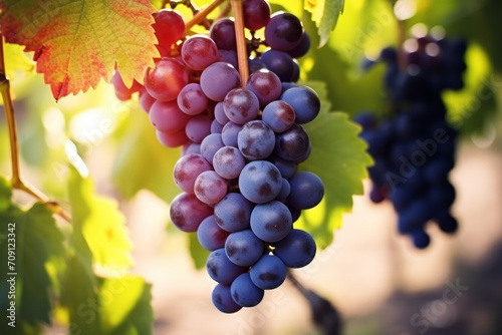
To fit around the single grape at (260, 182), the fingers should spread 0.7 inches.
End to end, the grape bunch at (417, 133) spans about 5.5 inches.
